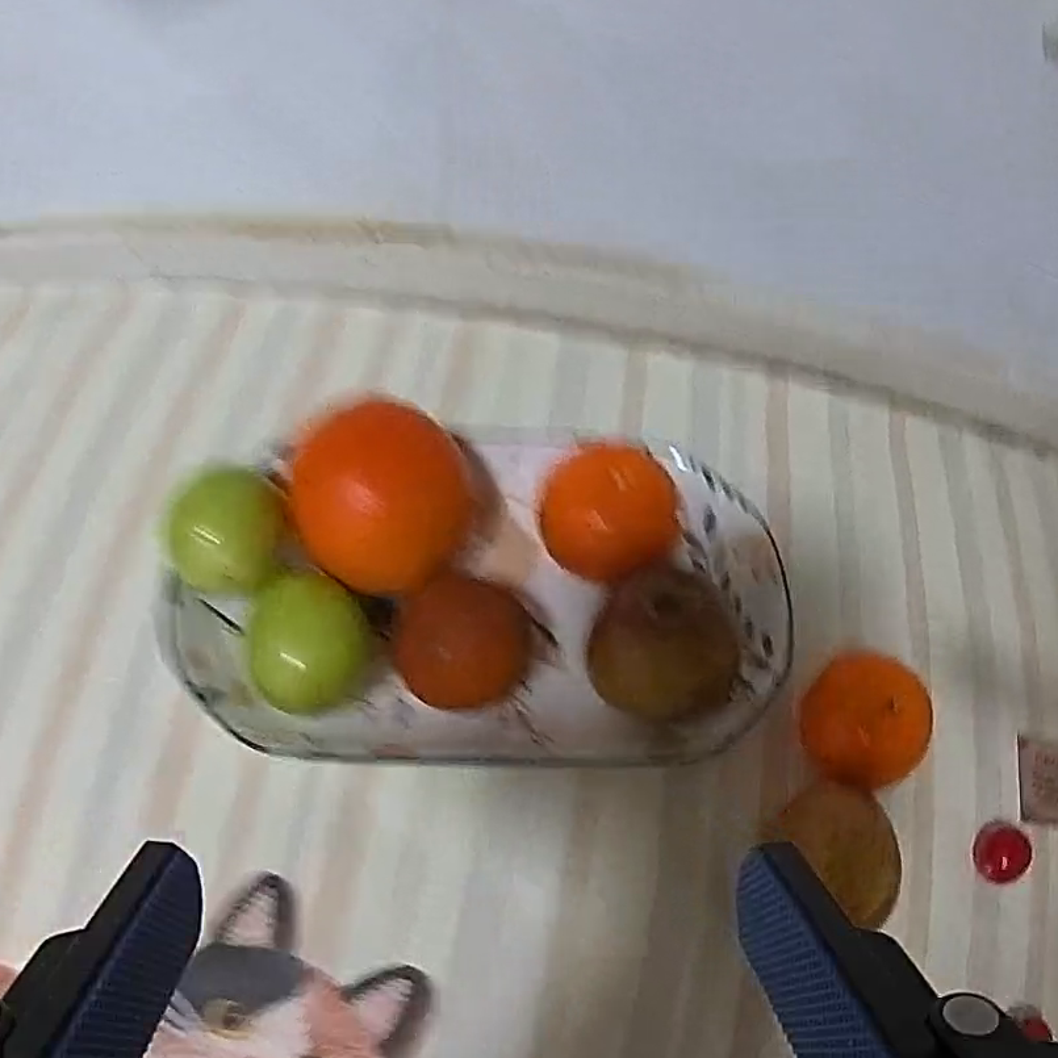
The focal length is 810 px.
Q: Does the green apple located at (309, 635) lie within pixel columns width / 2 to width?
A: No
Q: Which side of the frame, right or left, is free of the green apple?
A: Right
